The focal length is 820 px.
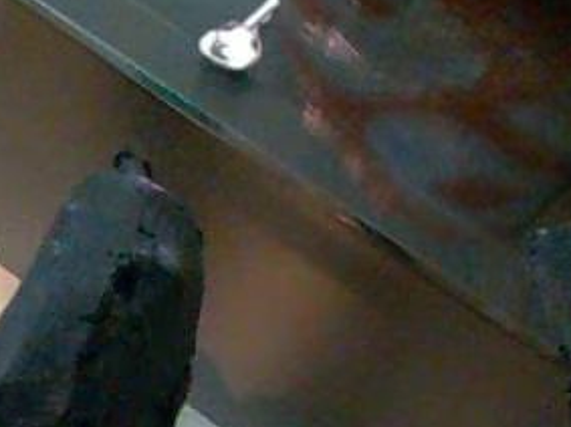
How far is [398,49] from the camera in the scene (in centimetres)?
41.0

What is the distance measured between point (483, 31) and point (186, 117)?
168mm

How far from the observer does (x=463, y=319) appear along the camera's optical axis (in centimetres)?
37.0

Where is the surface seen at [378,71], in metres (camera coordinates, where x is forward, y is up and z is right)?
(0.401, 0.072, 0.047)

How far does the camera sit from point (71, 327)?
0.067m

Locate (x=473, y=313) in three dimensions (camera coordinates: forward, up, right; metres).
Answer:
(0.360, -0.044, 0.084)

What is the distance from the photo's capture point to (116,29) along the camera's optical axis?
1.273 ft

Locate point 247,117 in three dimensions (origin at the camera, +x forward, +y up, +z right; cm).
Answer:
(37.6, 4.5, -1.7)

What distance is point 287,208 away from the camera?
38.6 cm

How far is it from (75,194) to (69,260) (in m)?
0.013

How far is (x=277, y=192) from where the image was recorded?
38.0 centimetres

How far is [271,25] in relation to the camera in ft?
1.320

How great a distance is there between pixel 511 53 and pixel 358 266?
5.61 inches

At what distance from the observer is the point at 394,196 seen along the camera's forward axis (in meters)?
0.369

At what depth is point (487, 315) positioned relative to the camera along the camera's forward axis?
35.6 cm
